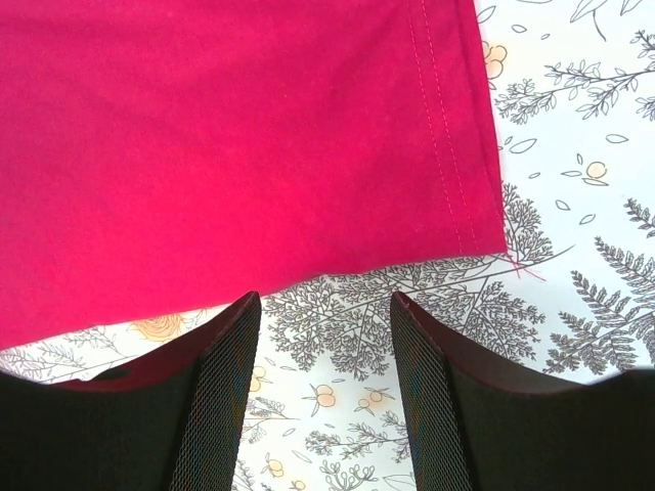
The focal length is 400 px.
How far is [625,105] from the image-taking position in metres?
0.162

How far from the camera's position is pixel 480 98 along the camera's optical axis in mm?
174

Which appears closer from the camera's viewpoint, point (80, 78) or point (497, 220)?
point (497, 220)

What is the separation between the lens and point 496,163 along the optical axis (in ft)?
0.588

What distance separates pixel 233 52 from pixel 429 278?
0.148 m

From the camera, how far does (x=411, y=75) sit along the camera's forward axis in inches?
7.01

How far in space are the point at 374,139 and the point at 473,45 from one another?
2.24 inches

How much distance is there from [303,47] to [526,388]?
17.6 cm

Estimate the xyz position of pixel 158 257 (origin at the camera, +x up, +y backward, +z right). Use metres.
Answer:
(-0.004, -0.238, -0.101)

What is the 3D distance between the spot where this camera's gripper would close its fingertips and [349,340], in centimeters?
8.0

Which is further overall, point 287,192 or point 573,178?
point 287,192

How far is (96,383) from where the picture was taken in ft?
0.227

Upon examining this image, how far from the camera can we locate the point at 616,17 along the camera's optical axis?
0.156 metres

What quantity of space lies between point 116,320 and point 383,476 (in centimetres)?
19.4

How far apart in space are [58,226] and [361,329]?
0.200 meters

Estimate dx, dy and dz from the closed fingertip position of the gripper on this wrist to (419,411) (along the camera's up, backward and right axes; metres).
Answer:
(-0.022, 0.048, 0.024)

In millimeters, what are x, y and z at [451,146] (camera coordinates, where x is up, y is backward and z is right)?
(47, -182, 56)

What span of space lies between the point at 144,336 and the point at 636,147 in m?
0.281

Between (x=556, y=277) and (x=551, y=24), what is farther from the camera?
(x=556, y=277)

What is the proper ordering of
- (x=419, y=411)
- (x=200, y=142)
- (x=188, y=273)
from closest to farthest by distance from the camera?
(x=419, y=411) → (x=200, y=142) → (x=188, y=273)

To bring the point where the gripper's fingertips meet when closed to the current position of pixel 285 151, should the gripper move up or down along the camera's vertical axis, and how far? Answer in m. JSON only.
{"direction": "up", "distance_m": 0.069}

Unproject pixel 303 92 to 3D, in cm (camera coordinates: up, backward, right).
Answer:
(7.6, -19.3, -1.2)

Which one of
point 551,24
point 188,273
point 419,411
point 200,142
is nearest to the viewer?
point 419,411

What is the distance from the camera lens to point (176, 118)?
213mm

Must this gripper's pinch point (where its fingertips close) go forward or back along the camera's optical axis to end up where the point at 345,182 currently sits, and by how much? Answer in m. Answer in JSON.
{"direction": "forward", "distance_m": 0.050}

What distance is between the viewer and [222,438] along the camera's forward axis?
9.7 centimetres

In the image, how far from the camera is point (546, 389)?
64mm
